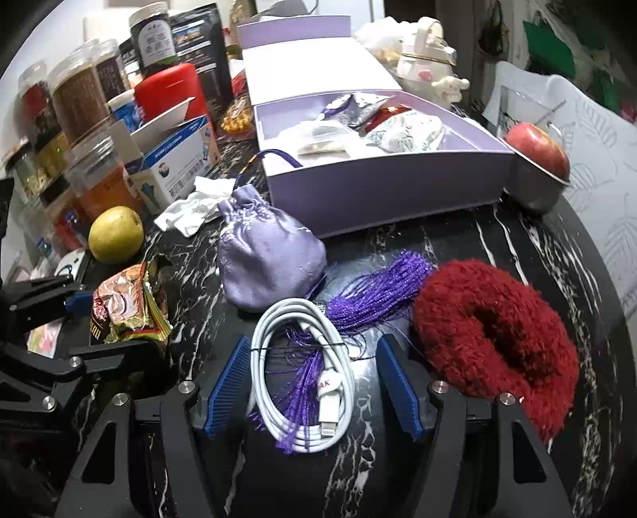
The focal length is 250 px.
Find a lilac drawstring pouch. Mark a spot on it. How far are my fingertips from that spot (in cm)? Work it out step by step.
Where the fingertips would meet: at (315, 339), depth ≈ 12.9 cm
Lilac drawstring pouch: at (270, 258), depth ≈ 12.5 cm
Ahead = object depth - fingertip depth = 12.5 - 12.9 = -0.4 cm
Right of the fingertips ≈ -2.3 cm
Down from the fingertips ≈ -4.4 cm
Straight-line distance = √(ahead² + right² + down²) = √((-0.4)² + (-2.3)² + (-4.4)²) = 5.0 cm
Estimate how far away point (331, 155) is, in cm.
24.8
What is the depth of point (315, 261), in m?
0.136
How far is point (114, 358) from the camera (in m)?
0.084
